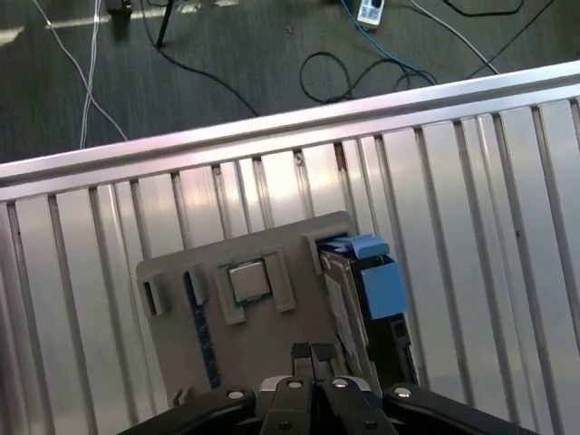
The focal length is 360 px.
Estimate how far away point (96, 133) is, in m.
1.189
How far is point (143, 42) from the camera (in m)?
1.195
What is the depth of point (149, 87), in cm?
119.3
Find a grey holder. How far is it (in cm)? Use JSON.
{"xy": [257, 349], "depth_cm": 33.3}
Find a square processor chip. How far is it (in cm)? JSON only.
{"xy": [247, 282], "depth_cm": 32.5}
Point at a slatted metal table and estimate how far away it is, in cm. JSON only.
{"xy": [471, 227], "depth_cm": 35.0}
